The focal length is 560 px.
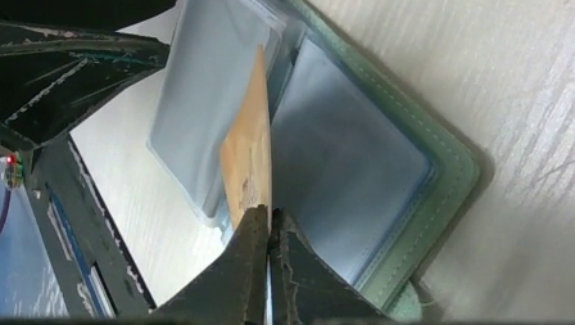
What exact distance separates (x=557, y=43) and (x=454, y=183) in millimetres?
40

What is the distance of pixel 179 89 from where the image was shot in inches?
9.19

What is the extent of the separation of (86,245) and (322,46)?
0.291m

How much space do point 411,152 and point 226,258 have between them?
0.211ft

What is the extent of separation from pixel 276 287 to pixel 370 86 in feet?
0.268

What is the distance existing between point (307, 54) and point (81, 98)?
0.409 ft

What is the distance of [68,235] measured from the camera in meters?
0.424

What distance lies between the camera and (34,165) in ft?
1.652

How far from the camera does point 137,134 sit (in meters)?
0.319

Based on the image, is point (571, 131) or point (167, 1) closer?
point (571, 131)

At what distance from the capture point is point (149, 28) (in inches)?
11.78

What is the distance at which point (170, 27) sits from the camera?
0.913ft

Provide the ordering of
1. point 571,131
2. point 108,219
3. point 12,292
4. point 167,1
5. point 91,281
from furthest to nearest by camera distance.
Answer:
point 12,292, point 91,281, point 108,219, point 167,1, point 571,131

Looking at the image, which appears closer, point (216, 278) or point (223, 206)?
point (216, 278)

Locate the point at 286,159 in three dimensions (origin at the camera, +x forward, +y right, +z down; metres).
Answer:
(0.189, 0.000, -0.001)

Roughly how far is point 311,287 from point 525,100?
73 mm

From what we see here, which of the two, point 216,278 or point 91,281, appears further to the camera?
point 91,281

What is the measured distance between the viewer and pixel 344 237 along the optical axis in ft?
0.555

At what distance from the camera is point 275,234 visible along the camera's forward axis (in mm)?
122

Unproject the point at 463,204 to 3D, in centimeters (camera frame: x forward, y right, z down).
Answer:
(14.3, 4.5, 1.1)

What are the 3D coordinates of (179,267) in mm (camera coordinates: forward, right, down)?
(280, -55, 53)

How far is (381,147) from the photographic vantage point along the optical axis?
15.5cm

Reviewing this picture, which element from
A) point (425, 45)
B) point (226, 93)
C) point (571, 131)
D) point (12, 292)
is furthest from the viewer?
point (12, 292)
